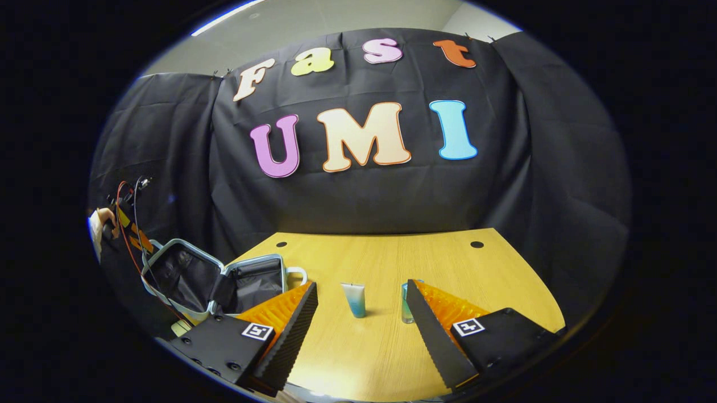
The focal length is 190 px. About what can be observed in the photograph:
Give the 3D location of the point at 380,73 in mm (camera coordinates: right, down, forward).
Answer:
(103, -701, 669)

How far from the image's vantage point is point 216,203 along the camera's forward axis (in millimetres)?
954

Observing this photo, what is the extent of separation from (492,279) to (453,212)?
39.4 centimetres

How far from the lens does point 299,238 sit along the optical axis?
881 millimetres

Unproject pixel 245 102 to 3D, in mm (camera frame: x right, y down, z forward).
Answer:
(-694, -695, 797)

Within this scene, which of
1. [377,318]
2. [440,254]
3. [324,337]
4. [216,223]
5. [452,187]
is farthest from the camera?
[216,223]

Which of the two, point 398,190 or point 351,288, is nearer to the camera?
point 351,288

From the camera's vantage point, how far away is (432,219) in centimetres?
75.2

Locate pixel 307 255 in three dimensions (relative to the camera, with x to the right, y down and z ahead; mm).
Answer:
(-209, 251, 703)

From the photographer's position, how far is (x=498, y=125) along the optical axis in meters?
0.585

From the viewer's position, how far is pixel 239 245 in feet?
3.415

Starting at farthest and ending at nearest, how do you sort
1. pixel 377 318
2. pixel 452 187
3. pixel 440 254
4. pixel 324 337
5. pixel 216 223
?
pixel 216 223 → pixel 452 187 → pixel 440 254 → pixel 377 318 → pixel 324 337

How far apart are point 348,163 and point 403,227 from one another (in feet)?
1.306

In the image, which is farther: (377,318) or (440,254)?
(440,254)

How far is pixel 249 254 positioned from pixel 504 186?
4.137 feet

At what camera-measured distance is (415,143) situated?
2.307ft

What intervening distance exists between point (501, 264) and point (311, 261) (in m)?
0.699

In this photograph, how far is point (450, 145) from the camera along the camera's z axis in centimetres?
66.6

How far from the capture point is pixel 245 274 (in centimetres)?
51.8

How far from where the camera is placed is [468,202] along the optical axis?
0.702 meters

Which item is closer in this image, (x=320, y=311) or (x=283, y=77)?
(x=320, y=311)

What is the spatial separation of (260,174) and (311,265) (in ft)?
2.014

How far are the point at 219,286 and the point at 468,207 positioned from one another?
1011 millimetres
